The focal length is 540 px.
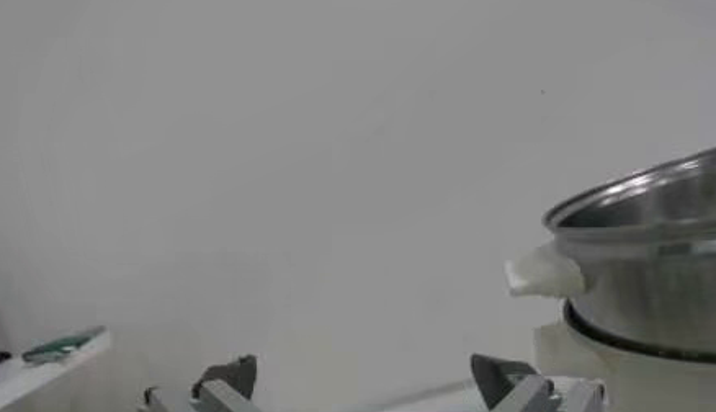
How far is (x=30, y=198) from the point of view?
757 mm

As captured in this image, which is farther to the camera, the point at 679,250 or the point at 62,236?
the point at 62,236

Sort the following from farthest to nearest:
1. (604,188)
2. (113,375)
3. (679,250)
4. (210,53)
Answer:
(113,375)
(210,53)
(604,188)
(679,250)

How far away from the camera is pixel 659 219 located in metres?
0.470

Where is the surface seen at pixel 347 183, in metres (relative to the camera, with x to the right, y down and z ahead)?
(-0.015, -0.027, 0.697)

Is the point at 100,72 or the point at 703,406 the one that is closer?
the point at 703,406

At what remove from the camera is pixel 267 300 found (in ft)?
2.374

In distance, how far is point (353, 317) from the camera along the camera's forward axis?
2.330 ft

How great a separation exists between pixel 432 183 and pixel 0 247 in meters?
0.635

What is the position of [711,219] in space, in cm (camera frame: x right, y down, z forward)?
(16.5, 0.7, 25.8)

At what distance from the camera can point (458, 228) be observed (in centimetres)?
68.4

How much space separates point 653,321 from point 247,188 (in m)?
0.527

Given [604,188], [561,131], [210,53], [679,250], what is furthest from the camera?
[210,53]

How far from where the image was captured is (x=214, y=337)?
0.737 metres

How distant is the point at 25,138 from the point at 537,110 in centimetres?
69.4

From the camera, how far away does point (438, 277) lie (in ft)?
2.271

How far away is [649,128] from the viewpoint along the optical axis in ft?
2.123

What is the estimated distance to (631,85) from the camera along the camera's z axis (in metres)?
0.646

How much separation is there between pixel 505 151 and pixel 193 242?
1.397 feet

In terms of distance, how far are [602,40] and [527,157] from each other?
155 mm

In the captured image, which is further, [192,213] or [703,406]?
[192,213]

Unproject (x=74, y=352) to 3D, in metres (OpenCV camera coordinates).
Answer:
(-0.303, 0.156, 0.550)

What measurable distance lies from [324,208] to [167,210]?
0.220m
